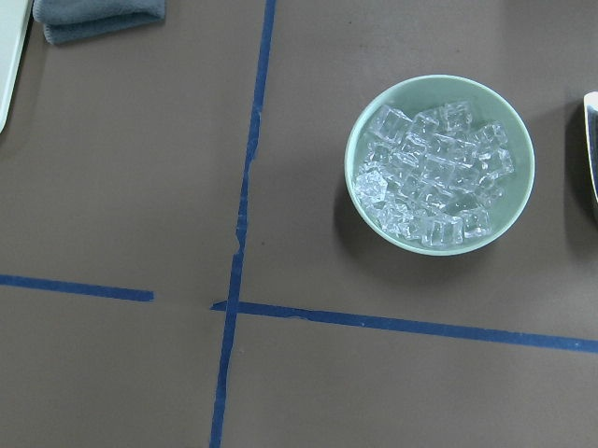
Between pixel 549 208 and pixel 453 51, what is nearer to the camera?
pixel 549 208

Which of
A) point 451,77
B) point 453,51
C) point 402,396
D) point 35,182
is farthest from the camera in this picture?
point 35,182

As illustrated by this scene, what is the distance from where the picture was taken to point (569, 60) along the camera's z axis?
37.5 cm

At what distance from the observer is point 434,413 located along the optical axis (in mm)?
352

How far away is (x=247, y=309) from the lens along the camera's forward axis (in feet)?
1.236

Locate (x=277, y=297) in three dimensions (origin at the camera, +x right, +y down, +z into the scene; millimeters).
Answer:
(-20, 65, 375)

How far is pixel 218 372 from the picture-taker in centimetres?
37.3

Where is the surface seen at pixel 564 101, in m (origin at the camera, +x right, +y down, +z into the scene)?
(0.228, -0.105, 0.371)

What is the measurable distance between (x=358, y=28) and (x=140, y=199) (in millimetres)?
255

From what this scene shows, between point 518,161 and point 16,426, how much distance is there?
0.481 meters

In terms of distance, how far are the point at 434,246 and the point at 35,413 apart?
377 mm

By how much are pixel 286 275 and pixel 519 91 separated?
0.260 meters

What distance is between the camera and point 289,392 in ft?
1.197

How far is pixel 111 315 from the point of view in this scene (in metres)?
0.388

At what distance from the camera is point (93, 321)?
0.389 metres

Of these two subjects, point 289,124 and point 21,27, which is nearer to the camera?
point 289,124

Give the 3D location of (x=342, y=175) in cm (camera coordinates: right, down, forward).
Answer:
(3.7, -4.2, 38.3)

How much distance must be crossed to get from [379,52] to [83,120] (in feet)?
0.938

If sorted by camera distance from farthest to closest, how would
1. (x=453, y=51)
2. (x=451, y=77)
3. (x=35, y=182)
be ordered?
(x=35, y=182) > (x=453, y=51) > (x=451, y=77)

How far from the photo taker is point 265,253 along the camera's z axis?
0.381 meters

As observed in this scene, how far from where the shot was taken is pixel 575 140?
366mm

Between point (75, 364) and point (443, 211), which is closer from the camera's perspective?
point (443, 211)

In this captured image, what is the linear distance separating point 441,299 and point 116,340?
0.286 metres
